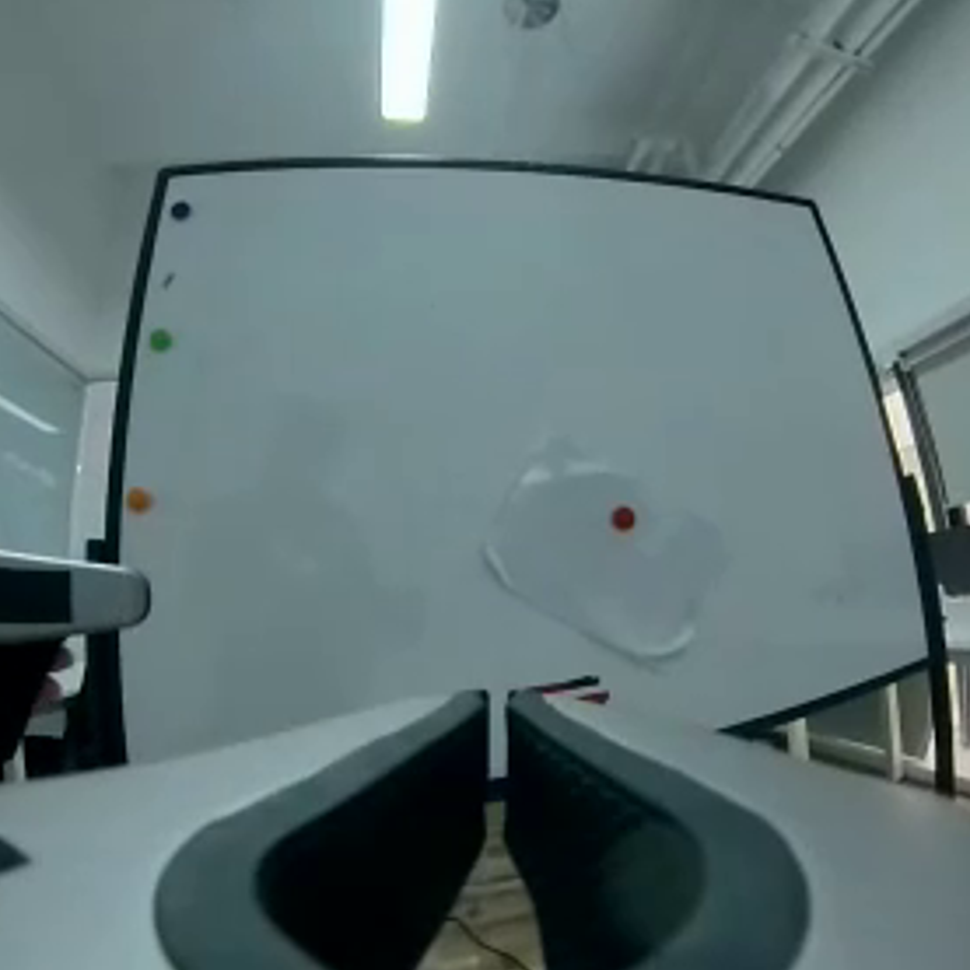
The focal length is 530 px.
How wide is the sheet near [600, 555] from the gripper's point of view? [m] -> Probably around 0.204 m.
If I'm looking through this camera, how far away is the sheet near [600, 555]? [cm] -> Around 65.0 cm.
